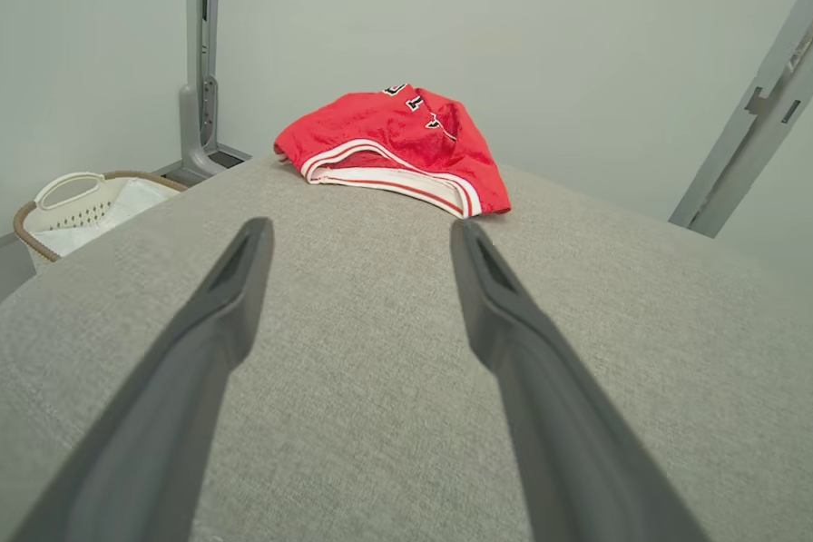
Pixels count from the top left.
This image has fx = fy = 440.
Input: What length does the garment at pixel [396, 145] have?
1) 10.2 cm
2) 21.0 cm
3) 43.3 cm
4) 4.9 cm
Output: 2) 21.0 cm
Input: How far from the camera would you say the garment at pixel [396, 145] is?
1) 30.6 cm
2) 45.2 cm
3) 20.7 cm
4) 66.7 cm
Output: 2) 45.2 cm
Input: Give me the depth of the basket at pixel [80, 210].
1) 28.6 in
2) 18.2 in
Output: 1) 28.6 in
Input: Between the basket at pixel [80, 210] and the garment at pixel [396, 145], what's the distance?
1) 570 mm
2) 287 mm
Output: 1) 570 mm
